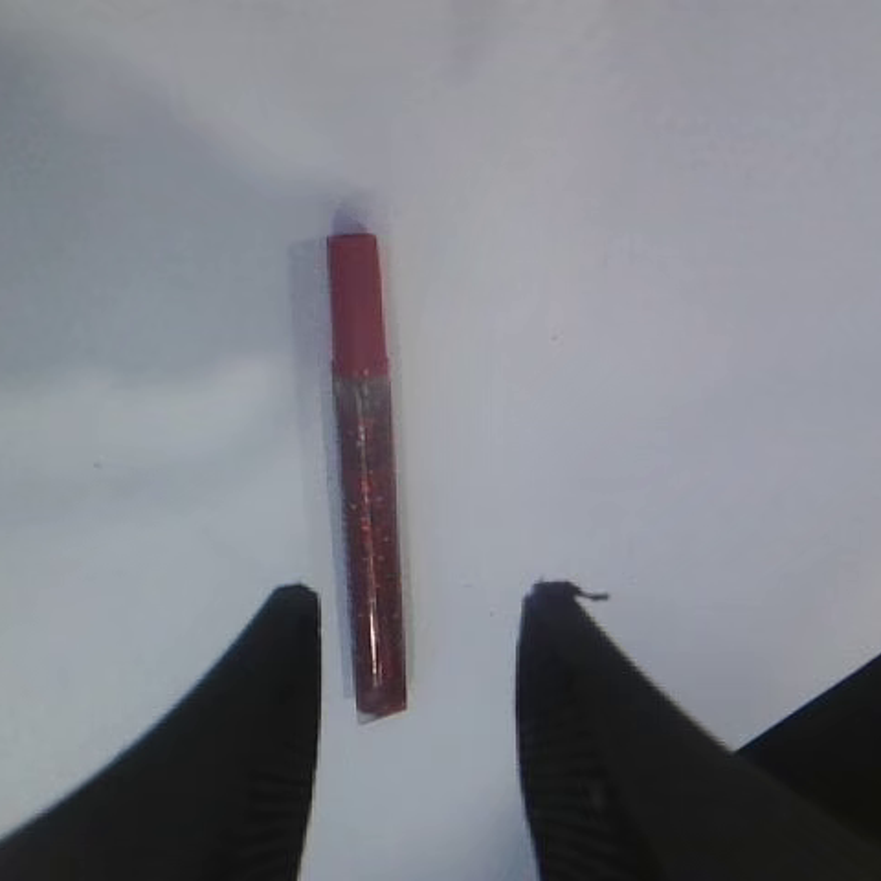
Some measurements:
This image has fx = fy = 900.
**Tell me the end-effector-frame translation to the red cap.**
1.4 centimeters to the left, 2.8 centimeters up, 10.7 centimeters forward

